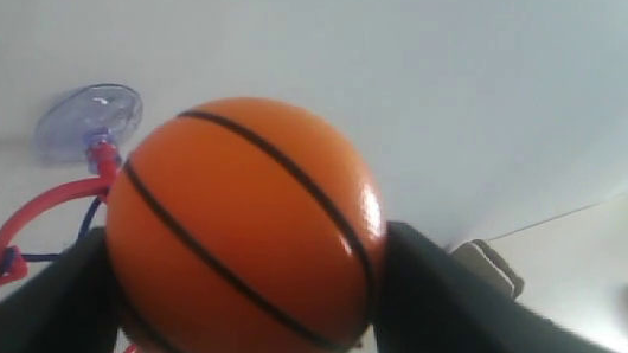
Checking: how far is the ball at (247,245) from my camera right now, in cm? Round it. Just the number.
10
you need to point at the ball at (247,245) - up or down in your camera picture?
up
